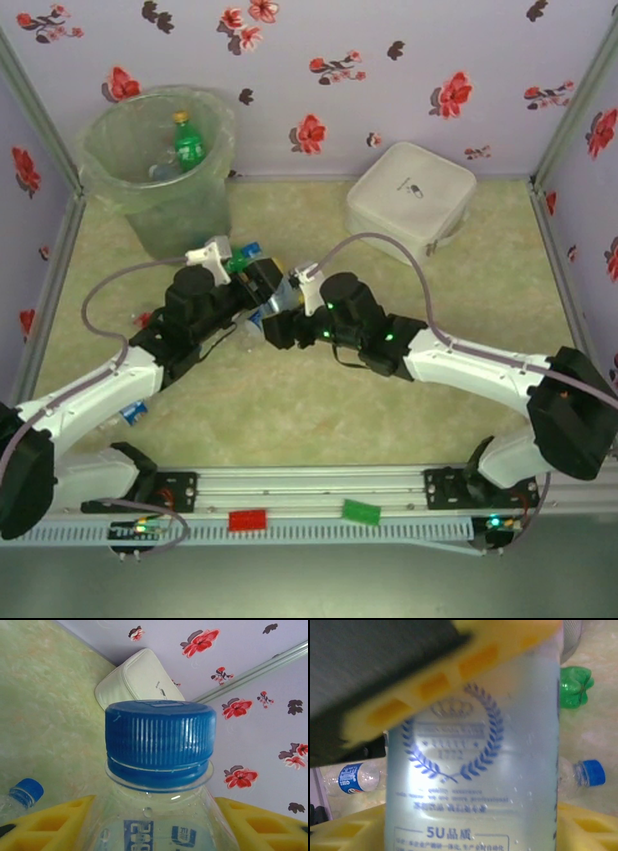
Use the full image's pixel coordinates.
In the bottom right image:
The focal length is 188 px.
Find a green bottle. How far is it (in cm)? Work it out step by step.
Location: (576, 687)
Opposite edges: (577, 666), (577, 708)
Size in pixels = 708 − 666 = 42 px
True size ≈ 5.9 cm
Depth = focal length × true size / size in pixels = 188 × 5.9 / 42 = 26.4 cm
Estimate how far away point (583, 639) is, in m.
0.38
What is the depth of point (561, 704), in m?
0.28
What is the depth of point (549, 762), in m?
0.06
